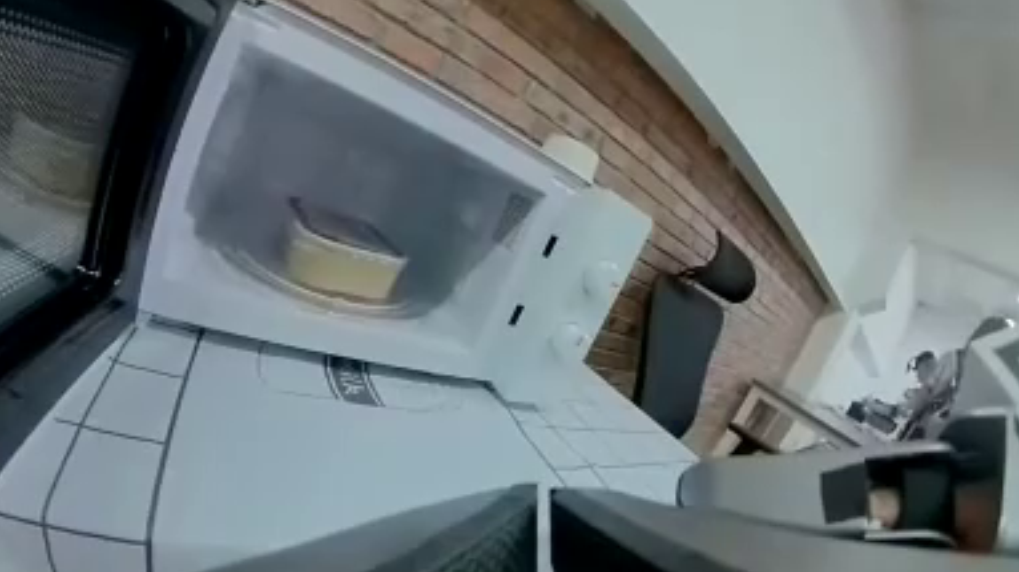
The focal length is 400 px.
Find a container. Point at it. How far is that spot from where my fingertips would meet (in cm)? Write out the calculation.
Where the fingertips would meet: at (556, 475), depth ~ 11.0 cm
Container: at (344, 248), depth ~ 34.7 cm
Ahead = object depth - fingertip depth = 34.7 - 11.0 = 23.7 cm
Right of the fingertips ~ -17.7 cm
Down from the fingertips ~ -9.2 cm
Total distance = sqrt(ahead**2 + right**2 + down**2) = sqrt(23.7**2 + (-17.7)**2 + (-9.2)**2) = 31.0 cm
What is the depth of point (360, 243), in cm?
37.1
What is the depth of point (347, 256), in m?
0.350
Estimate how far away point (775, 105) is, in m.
1.047
